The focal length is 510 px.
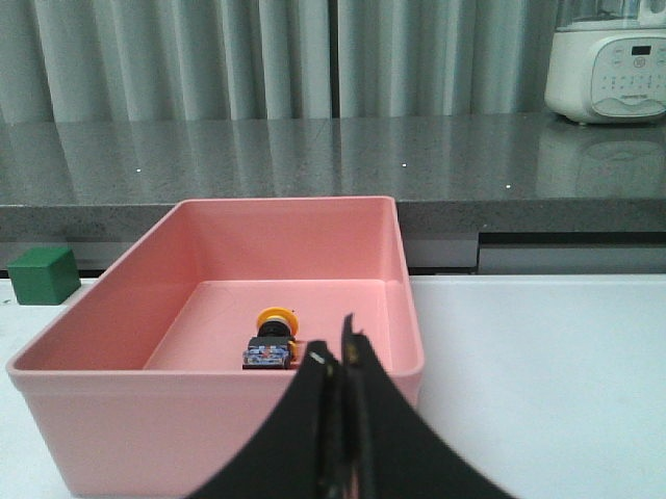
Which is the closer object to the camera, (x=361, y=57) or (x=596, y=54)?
(x=596, y=54)

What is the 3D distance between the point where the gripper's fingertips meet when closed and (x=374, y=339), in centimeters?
37.1

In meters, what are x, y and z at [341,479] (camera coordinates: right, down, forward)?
(0.002, 0.044, 0.095)

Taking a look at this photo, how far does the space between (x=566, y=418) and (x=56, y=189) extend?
0.623 meters

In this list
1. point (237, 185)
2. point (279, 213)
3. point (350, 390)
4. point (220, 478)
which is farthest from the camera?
point (237, 185)

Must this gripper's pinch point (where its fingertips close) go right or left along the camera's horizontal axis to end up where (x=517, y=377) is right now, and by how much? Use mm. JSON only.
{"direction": "right", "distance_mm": 152}

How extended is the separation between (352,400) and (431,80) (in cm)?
114.1

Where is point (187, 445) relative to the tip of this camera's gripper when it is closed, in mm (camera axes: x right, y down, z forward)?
(-87, 91, 188)

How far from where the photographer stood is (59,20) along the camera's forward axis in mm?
1127

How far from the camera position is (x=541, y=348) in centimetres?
46.1

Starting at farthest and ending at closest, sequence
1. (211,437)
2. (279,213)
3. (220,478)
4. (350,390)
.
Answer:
(279,213) > (211,437) > (350,390) > (220,478)

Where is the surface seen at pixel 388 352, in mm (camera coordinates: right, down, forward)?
(53, 103, 459)

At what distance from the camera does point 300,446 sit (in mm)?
72

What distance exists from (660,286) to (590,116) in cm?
44.6

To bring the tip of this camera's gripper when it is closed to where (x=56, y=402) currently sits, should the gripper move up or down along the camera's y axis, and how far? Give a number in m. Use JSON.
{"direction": "down", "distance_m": 0.062}

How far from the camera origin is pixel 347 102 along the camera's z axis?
1153mm

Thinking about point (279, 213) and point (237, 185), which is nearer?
point (279, 213)

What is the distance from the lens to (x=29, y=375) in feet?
0.938

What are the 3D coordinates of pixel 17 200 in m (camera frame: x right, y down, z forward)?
(-0.378, -0.045, 0.625)

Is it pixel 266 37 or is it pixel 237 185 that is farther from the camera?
pixel 266 37

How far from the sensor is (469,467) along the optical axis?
2.66 inches

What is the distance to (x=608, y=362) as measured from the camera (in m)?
0.440

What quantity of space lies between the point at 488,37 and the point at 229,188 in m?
0.764

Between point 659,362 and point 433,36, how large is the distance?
86.3 cm

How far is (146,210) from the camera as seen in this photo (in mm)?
589

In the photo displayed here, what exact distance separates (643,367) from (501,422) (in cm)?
14.9

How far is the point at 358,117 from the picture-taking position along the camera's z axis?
1.135 meters
